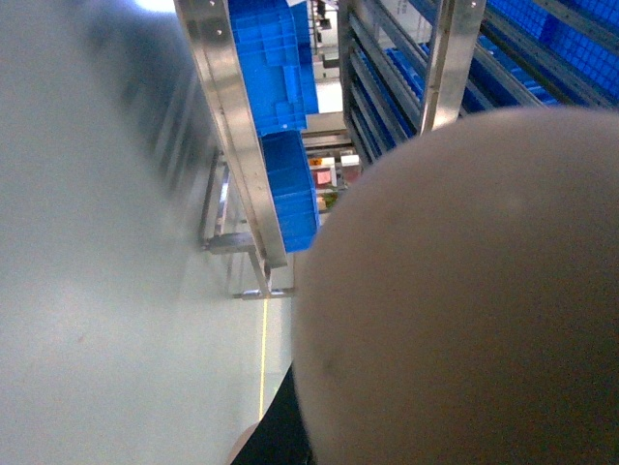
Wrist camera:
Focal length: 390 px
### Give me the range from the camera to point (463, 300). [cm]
6.6cm

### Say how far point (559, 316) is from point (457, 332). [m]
0.016m

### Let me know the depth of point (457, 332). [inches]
2.6in

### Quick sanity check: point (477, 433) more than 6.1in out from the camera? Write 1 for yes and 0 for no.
0

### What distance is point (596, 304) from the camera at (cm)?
6.2cm

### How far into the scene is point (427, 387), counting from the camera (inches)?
2.6in

